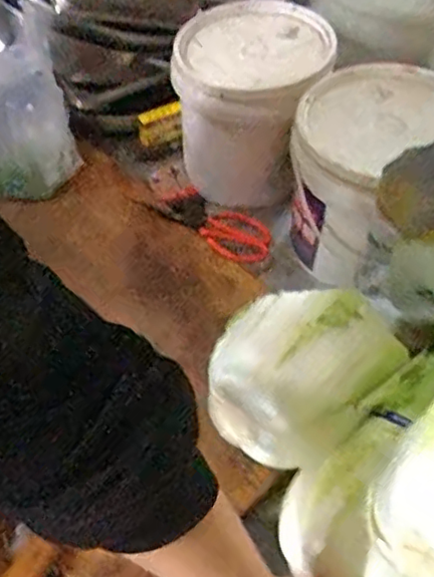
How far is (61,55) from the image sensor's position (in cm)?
91.3

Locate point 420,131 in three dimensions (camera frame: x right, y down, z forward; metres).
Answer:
(0.219, -0.169, 0.691)

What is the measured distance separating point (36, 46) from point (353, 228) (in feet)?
1.58

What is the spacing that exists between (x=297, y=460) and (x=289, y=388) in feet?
0.21

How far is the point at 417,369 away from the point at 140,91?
60.9 centimetres

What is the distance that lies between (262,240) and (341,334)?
323mm

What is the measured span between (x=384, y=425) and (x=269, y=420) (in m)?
0.11

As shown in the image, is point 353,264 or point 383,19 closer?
point 353,264

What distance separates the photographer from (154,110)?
93.6cm

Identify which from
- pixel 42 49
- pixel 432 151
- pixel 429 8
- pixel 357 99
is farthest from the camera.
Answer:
pixel 429 8

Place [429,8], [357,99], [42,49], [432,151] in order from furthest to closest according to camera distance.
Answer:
[429,8] → [42,49] → [357,99] → [432,151]

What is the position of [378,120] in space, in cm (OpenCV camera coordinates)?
(17.9, -18.6, 71.3)

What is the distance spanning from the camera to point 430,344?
2.169 feet

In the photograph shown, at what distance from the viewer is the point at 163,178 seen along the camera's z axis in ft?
3.05

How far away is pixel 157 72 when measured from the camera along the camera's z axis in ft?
3.07

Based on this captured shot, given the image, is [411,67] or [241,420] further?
[411,67]

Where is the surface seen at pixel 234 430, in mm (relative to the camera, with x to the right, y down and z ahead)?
(16, 133, 585)

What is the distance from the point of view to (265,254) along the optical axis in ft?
2.78

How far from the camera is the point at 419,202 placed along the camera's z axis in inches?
22.88

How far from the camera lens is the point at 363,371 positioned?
565 mm

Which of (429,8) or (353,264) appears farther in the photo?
(429,8)

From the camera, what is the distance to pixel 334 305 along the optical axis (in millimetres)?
553

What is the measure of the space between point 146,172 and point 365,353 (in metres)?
0.50
